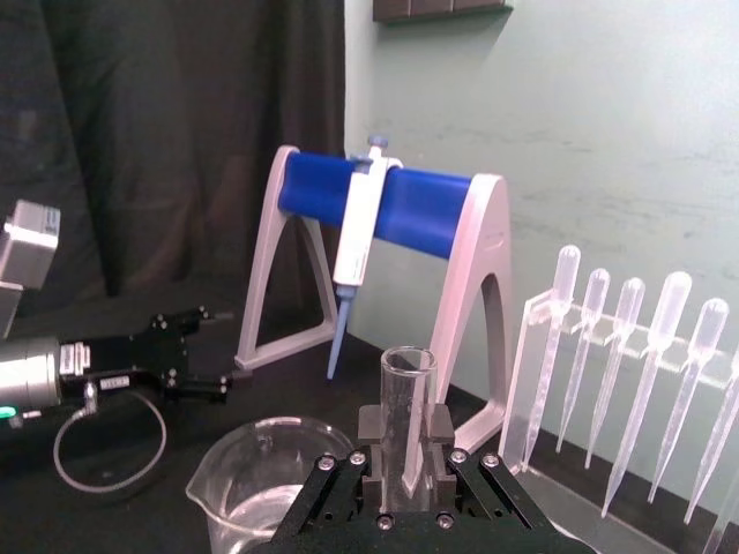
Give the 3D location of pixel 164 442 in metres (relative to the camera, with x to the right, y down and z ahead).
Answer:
(-0.187, 0.151, 0.414)

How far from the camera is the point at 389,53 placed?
86.1 cm

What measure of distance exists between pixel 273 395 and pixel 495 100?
58.1cm

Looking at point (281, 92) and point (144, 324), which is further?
point (281, 92)

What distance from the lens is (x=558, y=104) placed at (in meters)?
0.687

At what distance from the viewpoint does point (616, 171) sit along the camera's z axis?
65.6 centimetres

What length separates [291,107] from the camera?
867mm

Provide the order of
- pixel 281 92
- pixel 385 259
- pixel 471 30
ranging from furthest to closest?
1. pixel 385 259
2. pixel 281 92
3. pixel 471 30

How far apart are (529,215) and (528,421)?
17.93 inches

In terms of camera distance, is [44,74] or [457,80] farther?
[457,80]

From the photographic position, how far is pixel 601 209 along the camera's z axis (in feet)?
2.241

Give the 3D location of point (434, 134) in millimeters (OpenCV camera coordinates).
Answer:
(122, -266, 843)

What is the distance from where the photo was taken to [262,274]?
0.563m

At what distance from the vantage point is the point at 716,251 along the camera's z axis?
0.597 meters

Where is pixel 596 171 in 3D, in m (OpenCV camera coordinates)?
(0.339, -0.159, 0.674)

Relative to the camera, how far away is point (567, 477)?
1.398 feet

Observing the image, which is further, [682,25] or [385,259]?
[385,259]

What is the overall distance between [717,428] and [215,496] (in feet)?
1.060

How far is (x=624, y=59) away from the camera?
61.5 cm

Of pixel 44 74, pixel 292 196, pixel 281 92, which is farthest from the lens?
pixel 281 92

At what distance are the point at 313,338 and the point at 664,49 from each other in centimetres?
60.6

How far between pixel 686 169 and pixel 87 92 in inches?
33.55

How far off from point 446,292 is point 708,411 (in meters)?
0.531
